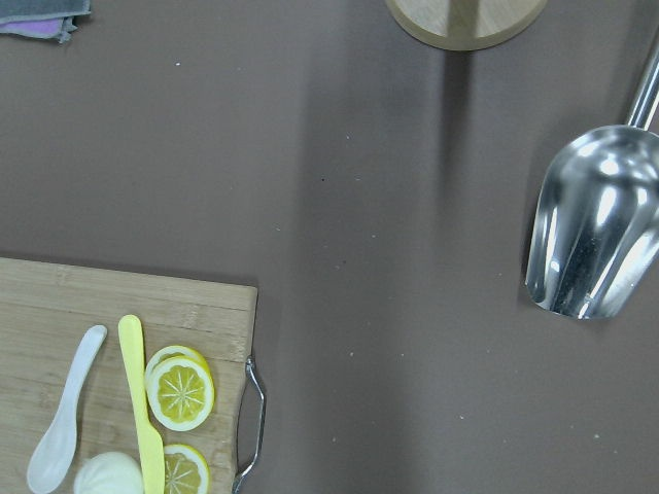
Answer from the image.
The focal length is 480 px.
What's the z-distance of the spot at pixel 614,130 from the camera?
34.9 centimetres
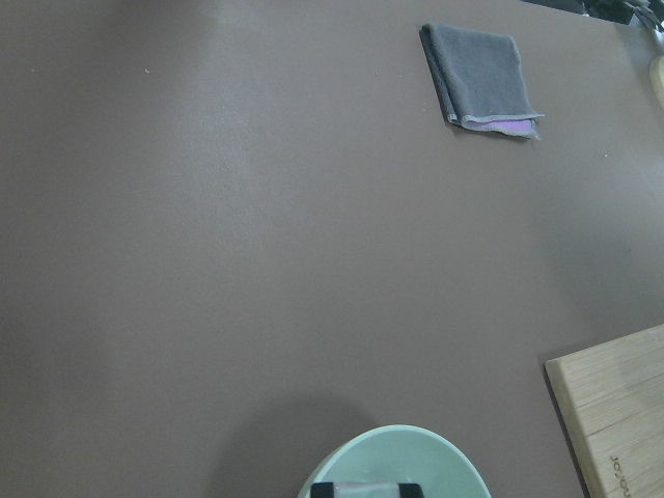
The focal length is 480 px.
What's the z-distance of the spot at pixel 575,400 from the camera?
40.0 centimetres
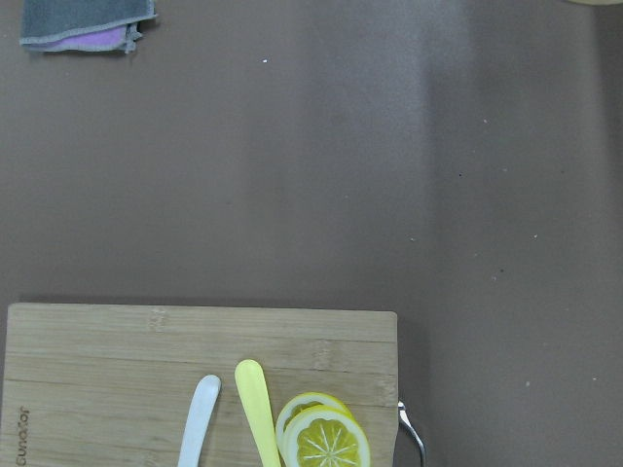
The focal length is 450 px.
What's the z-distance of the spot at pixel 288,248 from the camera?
35.7 centimetres
